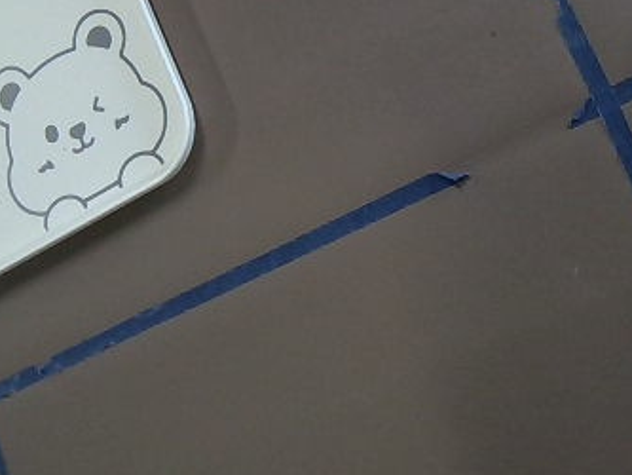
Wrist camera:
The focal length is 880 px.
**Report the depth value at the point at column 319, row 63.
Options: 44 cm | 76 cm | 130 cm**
44 cm

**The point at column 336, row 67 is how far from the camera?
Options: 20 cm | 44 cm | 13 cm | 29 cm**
44 cm

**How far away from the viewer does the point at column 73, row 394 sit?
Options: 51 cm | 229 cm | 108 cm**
51 cm

